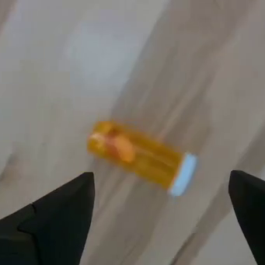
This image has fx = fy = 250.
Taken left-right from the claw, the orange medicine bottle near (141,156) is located 9 mm left.
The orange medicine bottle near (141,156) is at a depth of 154 mm.
